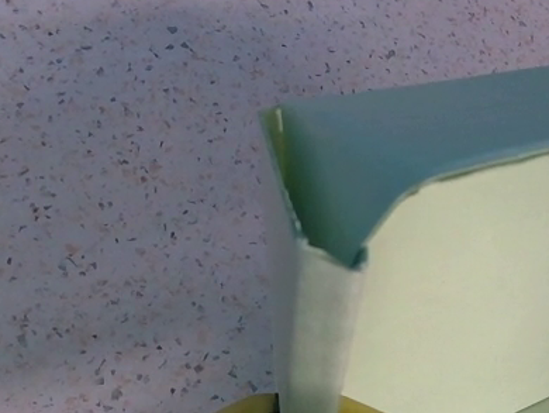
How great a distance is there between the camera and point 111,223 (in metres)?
0.204

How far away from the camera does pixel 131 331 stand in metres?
0.193

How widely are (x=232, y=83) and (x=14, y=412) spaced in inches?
5.96

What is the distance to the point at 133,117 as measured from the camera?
0.726 feet

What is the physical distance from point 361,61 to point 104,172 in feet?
0.444

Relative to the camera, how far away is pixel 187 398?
0.629ft

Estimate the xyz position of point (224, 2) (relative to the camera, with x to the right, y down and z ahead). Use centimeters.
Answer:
(-2.3, -9.4, 25.5)

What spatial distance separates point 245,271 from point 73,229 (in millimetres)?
65

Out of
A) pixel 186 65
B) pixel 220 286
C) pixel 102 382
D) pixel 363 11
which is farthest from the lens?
pixel 363 11

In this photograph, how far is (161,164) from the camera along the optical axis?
21.9cm

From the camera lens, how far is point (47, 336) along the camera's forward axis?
0.606ft

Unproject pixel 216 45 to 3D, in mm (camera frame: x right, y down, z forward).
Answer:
(-26, -71, 245)

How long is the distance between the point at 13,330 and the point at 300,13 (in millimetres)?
187

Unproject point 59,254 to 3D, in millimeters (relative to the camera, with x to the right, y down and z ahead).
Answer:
(-76, 17, 195)

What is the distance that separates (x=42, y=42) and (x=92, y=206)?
2.77 inches

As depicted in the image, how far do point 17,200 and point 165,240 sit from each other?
0.175ft

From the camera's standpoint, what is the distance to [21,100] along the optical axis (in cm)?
20.9

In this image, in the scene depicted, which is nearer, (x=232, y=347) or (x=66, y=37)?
(x=232, y=347)

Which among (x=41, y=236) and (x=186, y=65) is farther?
(x=186, y=65)

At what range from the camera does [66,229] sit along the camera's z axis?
19.9cm

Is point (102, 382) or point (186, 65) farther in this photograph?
point (186, 65)

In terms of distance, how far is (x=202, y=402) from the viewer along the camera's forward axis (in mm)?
193

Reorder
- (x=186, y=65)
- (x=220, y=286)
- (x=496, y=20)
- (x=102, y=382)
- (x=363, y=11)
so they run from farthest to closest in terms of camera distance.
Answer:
(x=496, y=20)
(x=363, y=11)
(x=186, y=65)
(x=220, y=286)
(x=102, y=382)
